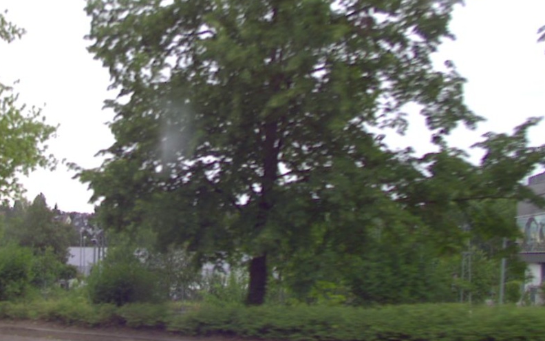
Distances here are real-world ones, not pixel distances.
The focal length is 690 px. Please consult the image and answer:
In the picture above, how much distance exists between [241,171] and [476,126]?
12.4 ft

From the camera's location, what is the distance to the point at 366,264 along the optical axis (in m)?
10.3

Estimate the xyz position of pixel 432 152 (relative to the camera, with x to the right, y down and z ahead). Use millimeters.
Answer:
(2391, -235, 11654)

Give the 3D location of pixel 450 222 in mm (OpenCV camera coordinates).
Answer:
(2684, 825, 11615)

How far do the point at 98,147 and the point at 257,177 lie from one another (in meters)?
2.86

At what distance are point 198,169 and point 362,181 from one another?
3.02 m

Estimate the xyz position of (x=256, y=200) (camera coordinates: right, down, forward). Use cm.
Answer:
(-28, 47, 1160)

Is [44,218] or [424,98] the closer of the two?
[424,98]

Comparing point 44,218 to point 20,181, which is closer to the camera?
point 20,181

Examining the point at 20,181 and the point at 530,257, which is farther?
the point at 20,181

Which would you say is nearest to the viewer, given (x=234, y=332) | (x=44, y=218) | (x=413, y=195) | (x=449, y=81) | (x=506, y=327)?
(x=506, y=327)

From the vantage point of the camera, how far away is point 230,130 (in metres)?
10.1

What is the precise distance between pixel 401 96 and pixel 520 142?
1.97m

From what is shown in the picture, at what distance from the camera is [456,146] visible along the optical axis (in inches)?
533

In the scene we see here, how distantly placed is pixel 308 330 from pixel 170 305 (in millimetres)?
2444

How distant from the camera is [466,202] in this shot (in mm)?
12721

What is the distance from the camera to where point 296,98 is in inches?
382

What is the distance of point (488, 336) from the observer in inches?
346

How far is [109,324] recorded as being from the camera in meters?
11.2

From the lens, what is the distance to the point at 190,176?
12759 mm

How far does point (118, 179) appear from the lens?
1079 cm

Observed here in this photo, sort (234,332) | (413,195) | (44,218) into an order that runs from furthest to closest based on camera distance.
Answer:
(44,218) → (413,195) → (234,332)

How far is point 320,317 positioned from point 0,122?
1430cm
